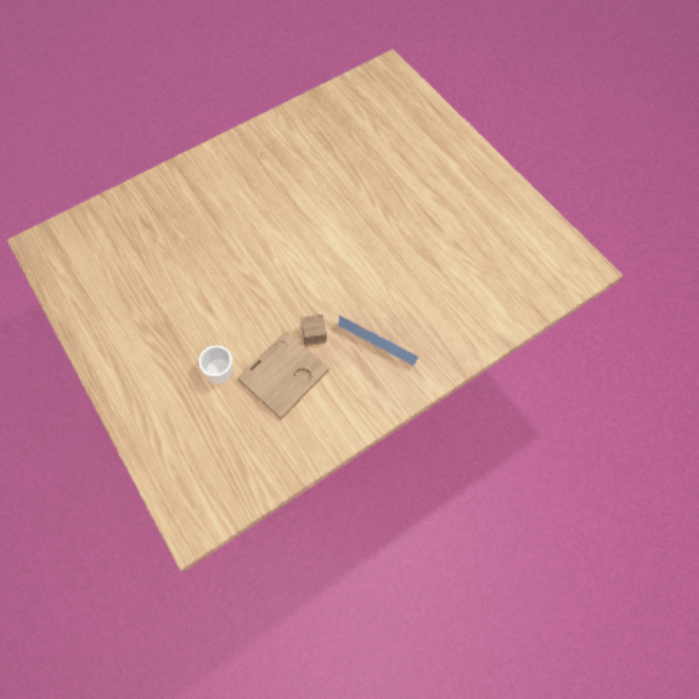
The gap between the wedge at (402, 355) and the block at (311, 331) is 2.7 cm.
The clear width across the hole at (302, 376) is 3.1 cm.
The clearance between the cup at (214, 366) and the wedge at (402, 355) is 20.0 cm.
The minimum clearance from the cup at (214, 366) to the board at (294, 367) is 1.3 cm.
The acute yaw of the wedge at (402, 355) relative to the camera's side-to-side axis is 29 deg.
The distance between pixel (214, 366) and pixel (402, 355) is 33.0 cm.
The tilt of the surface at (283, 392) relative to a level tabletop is 0 deg.
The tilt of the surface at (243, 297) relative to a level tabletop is 0 deg.
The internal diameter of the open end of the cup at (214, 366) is 5.0 cm.
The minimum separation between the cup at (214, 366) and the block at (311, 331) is 13.0 cm.
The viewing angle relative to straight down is 23 deg.
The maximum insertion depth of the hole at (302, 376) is 1.1 cm.
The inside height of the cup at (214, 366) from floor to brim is 4.6 cm.
